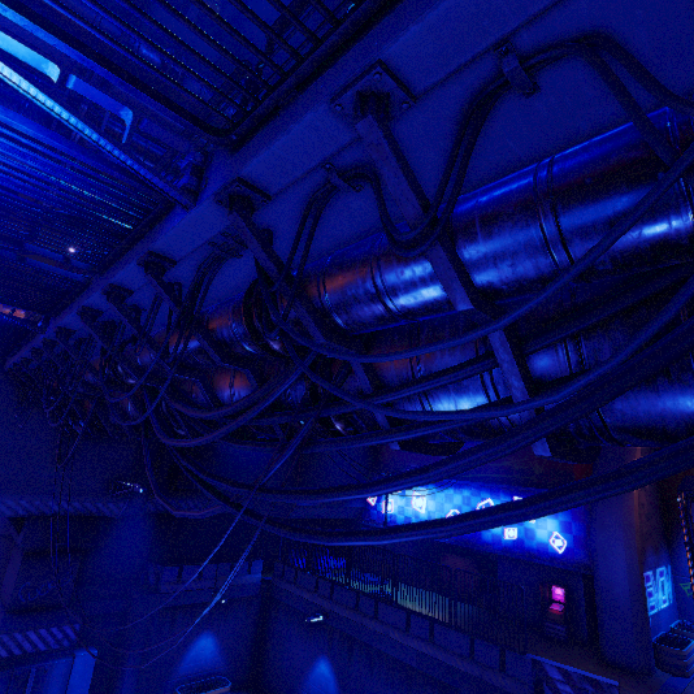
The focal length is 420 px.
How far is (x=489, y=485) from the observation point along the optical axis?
69.2 feet

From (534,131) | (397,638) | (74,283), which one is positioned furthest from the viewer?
(397,638)

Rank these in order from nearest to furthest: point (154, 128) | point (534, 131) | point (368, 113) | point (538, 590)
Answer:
point (368, 113) < point (534, 131) < point (154, 128) < point (538, 590)

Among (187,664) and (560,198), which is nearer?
(560,198)

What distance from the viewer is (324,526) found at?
26.8 metres

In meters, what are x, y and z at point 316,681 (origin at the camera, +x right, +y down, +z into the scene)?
(-1.29, 13.64, 17.63)

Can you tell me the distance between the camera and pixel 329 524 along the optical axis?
2718 centimetres

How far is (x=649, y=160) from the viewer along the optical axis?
84.0 inches

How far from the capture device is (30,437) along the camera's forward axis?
14784 mm

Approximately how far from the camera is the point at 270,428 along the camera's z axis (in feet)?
21.0

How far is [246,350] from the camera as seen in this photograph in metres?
5.16

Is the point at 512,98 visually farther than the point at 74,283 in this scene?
No

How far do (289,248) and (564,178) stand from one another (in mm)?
2848

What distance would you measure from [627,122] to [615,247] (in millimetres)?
735

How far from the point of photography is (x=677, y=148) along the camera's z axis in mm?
2053

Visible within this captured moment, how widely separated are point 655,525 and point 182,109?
82.0 ft

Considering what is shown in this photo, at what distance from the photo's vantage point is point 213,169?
12.1ft

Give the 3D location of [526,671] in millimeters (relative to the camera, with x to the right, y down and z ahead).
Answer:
(5142, 9275, 12605)

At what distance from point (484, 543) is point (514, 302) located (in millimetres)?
20330

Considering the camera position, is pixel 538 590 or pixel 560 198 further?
pixel 538 590

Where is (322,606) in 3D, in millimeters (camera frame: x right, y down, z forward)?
(-1069, 11068, 18347)

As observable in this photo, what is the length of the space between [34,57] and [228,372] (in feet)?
15.3

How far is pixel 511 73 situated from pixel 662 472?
2.46 meters
